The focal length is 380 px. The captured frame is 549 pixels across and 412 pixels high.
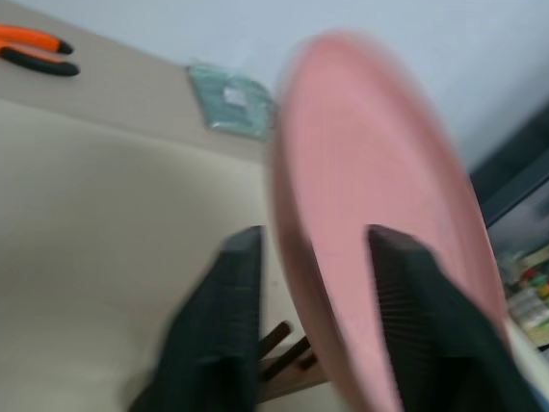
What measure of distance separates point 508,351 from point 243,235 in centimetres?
6.0

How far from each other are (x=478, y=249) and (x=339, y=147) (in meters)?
0.141

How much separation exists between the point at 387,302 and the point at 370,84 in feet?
0.554

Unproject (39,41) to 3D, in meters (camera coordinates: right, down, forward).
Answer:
(-0.244, -0.171, 0.392)

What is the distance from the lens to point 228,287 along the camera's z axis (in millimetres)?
74

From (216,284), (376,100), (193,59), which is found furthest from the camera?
(193,59)

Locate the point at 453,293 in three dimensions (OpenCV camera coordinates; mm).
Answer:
(35, 17, 73)

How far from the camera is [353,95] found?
0.214 metres

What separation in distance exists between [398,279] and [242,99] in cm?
53.9

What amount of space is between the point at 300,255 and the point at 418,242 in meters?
0.031

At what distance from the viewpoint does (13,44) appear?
1.211ft

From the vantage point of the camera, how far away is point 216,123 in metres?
0.498

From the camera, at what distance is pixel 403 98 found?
0.241 meters

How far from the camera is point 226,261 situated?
3.20 inches

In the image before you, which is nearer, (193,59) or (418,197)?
(418,197)

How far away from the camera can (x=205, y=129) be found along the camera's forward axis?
1.598 ft

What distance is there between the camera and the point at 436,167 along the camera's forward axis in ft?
0.856

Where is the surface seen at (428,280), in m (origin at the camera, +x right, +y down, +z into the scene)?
(0.031, 0.015, 0.075)

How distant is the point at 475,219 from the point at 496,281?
0.044 meters

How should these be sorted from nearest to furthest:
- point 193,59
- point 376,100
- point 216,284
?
point 216,284
point 376,100
point 193,59

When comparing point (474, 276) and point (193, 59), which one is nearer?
point (474, 276)

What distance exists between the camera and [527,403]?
6.2 cm
